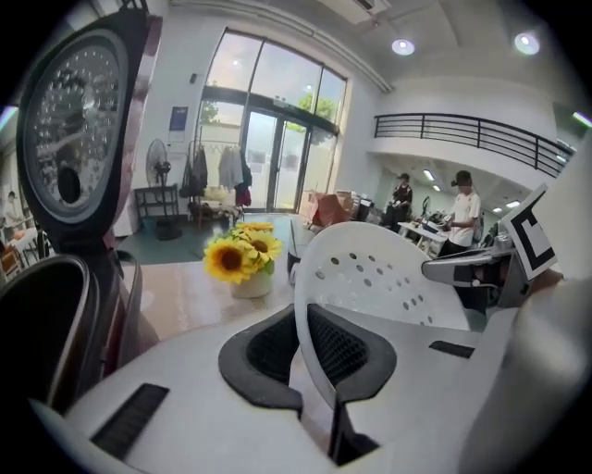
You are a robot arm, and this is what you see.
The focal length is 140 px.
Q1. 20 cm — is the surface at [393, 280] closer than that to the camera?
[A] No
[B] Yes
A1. [B]

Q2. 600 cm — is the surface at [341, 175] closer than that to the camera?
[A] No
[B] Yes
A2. [B]

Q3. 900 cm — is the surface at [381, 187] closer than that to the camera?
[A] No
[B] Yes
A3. [B]

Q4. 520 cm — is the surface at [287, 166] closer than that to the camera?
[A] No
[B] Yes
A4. [B]

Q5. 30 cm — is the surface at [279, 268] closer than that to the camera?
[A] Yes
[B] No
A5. [B]

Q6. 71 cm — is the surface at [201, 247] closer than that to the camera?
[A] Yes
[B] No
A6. [B]

